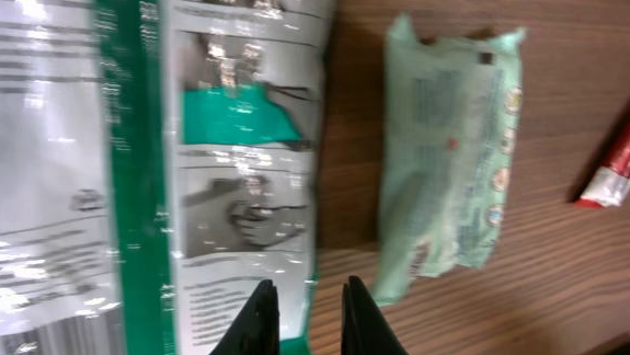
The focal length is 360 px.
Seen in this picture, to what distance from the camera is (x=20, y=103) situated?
0.100 meters

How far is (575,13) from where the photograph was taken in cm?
18.6

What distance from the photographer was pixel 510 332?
0.284 metres

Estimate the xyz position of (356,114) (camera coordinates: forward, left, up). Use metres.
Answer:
(0.159, -0.019, 0.028)

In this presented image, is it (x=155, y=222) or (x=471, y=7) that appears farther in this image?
(x=471, y=7)

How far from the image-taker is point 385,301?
172 mm

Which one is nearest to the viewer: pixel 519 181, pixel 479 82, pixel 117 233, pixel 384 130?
pixel 117 233

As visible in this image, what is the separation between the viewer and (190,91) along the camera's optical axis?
119mm

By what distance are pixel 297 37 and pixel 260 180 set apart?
54 millimetres

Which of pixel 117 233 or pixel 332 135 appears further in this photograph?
pixel 332 135

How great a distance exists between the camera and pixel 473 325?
26.0 cm

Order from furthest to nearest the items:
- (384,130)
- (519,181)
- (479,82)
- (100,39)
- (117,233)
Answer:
(519,181) → (384,130) → (479,82) → (117,233) → (100,39)

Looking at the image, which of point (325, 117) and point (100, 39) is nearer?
point (100, 39)

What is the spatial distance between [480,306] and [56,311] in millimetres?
250

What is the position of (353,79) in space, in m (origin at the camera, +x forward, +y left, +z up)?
(0.151, -0.016, 0.042)

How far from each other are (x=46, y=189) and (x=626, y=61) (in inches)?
11.90

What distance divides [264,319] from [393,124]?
0.322ft

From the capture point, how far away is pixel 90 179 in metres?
0.115

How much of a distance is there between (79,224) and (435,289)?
0.199 metres

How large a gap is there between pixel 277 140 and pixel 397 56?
0.191 feet

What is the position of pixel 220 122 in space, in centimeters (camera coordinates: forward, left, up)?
(12.6, 3.4, 2.0)

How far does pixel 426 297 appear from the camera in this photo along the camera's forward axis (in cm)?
22.7

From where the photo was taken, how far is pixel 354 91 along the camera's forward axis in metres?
0.154
